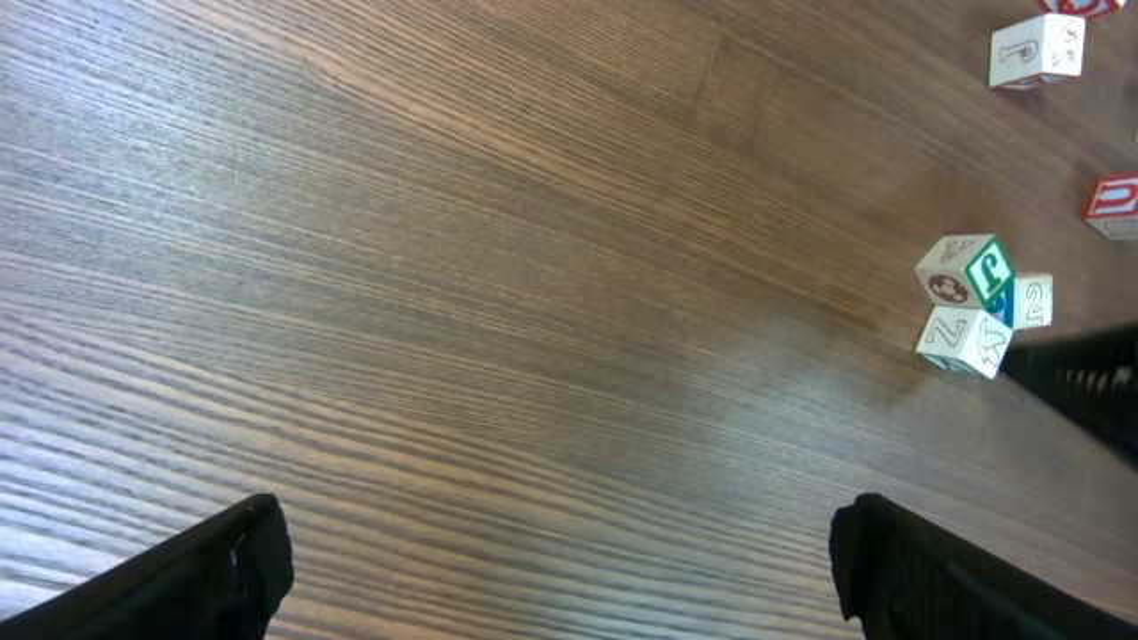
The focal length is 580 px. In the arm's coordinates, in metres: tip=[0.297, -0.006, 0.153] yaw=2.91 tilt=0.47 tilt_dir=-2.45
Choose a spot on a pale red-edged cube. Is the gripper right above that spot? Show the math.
Pale red-edged cube: at (1112, 207)
Where the gripper would land: (455, 365)
Error right in the image ≈ 0.402 m
Error up in the image ≈ 0.087 m
Image right, in the arm's axes = (cos(yaw), sin(yaw)) = (cos(2.91), sin(2.91)) = (-0.973, 0.230)
Image up, in the arm's axes = (-sin(yaw), cos(yaw)) = (-0.230, -0.973)
Move = error right × image right + error up × image up = 0.402 × (-0.973, 0.230) + 0.087 × (-0.230, -0.973) = (-0.411, 0.008) m
Goal = tip + move = (0.297, -0.006) + (-0.411, 0.008) = (-0.114, 0.002) m
Distance to move = √((-0.411)² + 0.008²) = 0.411 m
Lined up (within 0.02 m)? 0.411 ≥ 0.02, so no
